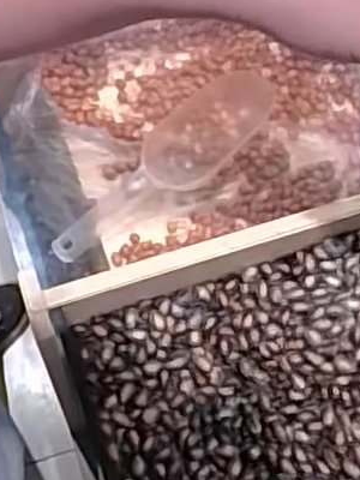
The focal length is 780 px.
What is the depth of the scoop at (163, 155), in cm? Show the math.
Edges: (70, 263), (259, 73)
Physical span ~ 26.3 cm
Span in pixels = sqrt((259 - 70)**2 + (263 - 73)**2) = 268 px
Depth = focal length * physical span / span in pixels = 780 * 26.3 / 268 = 76.5 cm
